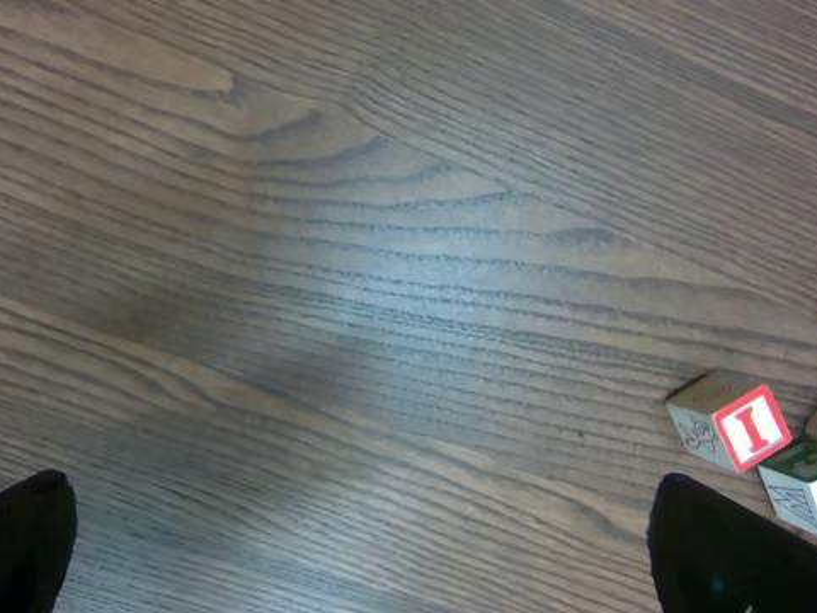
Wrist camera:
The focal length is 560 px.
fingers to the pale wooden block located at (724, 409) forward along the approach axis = 12 centimeters
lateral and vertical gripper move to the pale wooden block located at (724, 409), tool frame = Right by 16 centimeters, down by 7 centimeters
